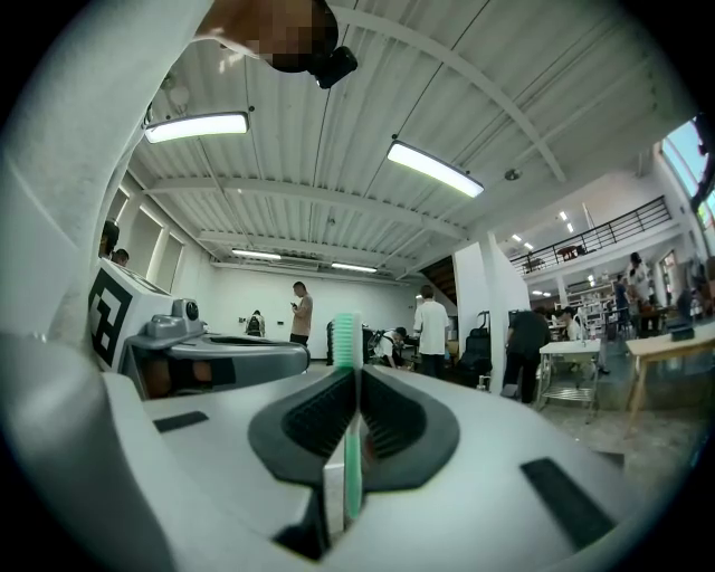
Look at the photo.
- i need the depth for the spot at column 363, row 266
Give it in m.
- ~3.287 m.
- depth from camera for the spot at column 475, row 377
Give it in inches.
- ~75.0 in.
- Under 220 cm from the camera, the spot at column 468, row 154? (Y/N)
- Y.
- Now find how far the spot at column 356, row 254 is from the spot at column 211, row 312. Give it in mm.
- ~3881 mm.
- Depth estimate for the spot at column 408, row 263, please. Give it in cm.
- ~317.0 cm.
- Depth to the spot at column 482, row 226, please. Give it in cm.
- ~207.6 cm.
